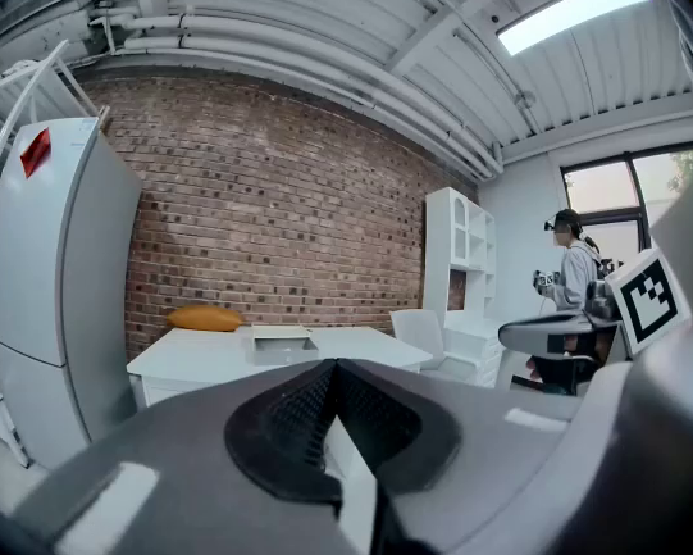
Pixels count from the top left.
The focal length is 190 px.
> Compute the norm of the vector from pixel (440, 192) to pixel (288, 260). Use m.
About 1.477 m.
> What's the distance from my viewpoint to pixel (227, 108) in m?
I'd estimate 0.918 m.
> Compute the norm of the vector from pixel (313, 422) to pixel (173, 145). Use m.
Around 1.536 m, point to point.
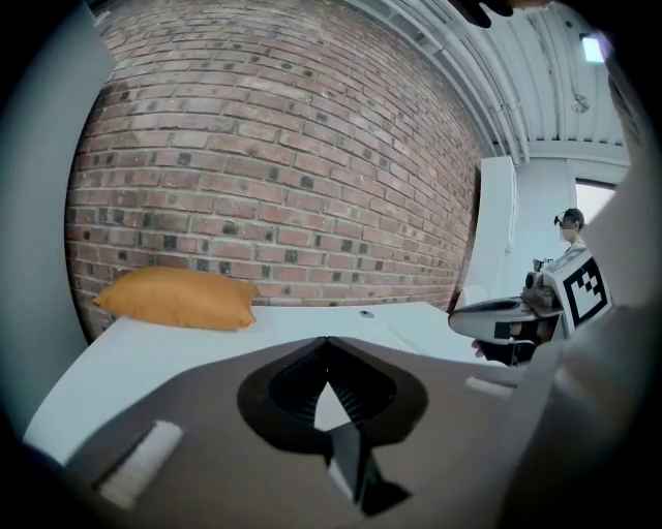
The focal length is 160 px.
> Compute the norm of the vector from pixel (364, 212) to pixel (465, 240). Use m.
About 1.102 m.
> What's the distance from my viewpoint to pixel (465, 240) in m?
I'd estimate 1.034 m.
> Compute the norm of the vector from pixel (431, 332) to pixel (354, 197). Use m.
Around 0.577 m, point to point.
